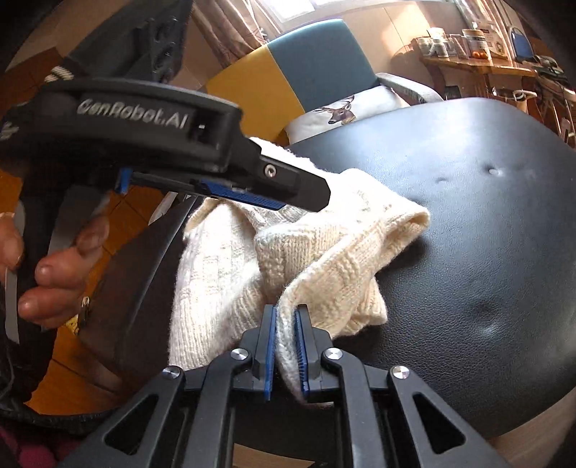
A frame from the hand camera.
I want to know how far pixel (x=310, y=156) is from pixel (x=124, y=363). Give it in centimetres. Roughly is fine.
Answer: roughly 54 cm
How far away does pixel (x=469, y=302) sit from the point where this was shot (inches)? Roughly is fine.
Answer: It's about 5 in away.
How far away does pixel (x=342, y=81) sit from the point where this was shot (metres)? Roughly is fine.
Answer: It's 0.73 m away.
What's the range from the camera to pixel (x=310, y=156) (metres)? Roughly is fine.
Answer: That's 0.40 m.
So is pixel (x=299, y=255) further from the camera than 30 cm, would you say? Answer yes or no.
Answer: no
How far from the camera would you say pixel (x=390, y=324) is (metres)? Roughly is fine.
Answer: I'd say 0.15 m.
